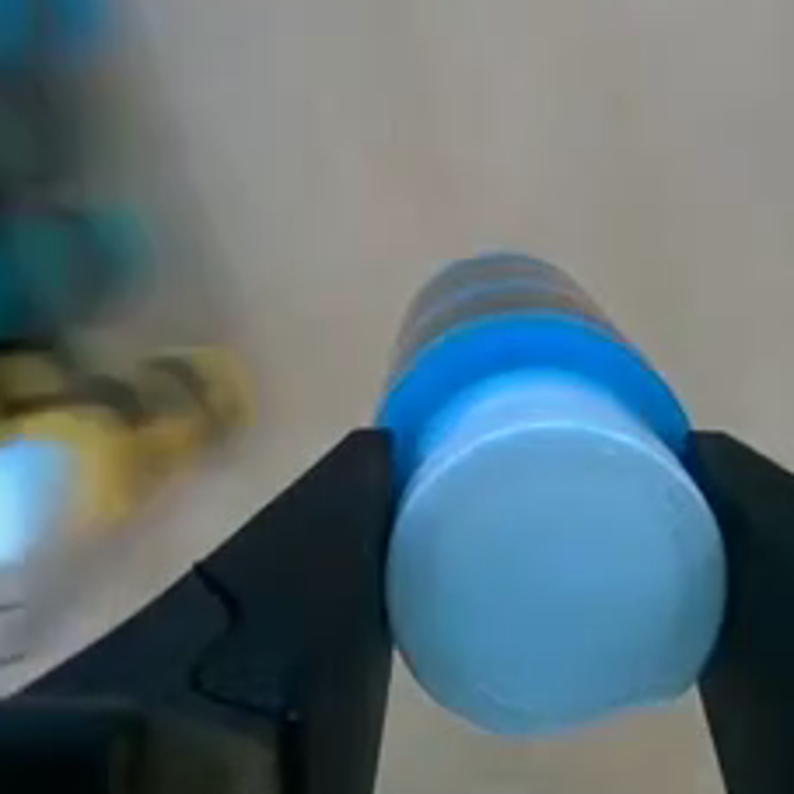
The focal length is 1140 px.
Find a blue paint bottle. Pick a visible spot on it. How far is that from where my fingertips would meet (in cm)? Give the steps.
Where the fingertips would meet: at (531, 482), depth: about 11.0 cm
Blue paint bottle: at (547, 501), depth: about 8.7 cm
Forward = object depth - fingertip depth = 8.7 - 11.0 = -2.3 cm
Right of the fingertips: about -0.1 cm
Down from the fingertips: about -0.2 cm
Distance = sqrt(forward^2 + right^2 + down^2) = sqrt((-2.3)^2 + (-0.1)^2 + (-0.2)^2) = 2.3 cm
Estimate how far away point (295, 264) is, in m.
0.342
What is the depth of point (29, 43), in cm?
31.9
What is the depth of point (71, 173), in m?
0.336
